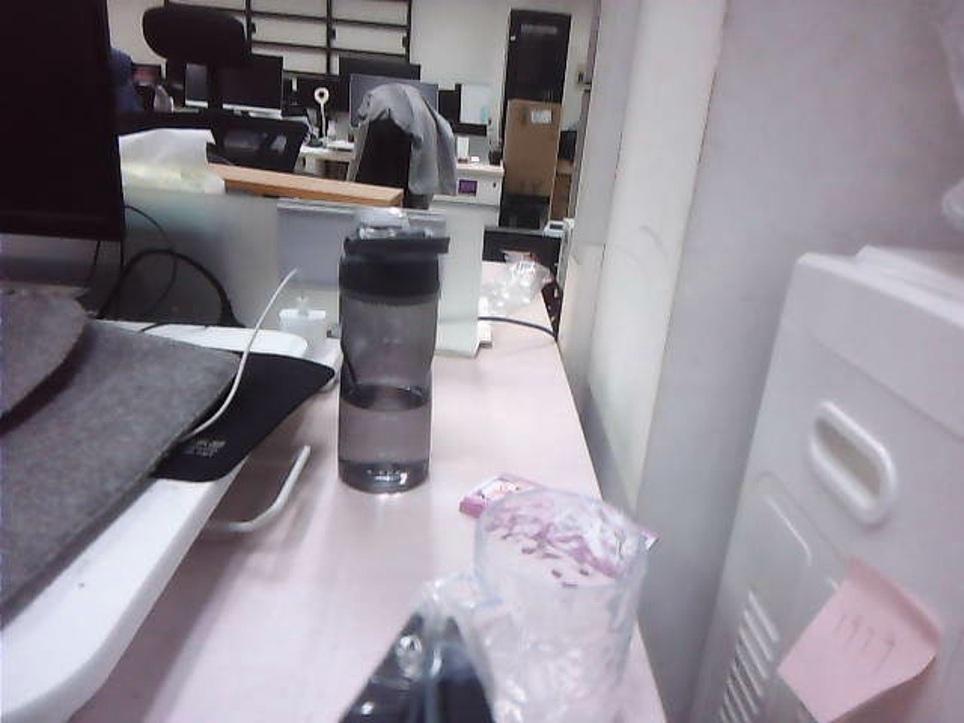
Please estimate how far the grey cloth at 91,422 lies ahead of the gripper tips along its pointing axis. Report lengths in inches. 10.8 in
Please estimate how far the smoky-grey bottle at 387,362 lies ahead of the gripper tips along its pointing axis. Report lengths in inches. 14.2 in
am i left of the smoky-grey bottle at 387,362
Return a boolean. false
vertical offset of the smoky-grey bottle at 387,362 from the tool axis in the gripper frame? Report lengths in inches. down by 6.1 in
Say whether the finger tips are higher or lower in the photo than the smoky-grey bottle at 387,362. lower
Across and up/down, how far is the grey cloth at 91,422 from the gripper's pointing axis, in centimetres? left by 23.4 cm and down by 15.1 cm
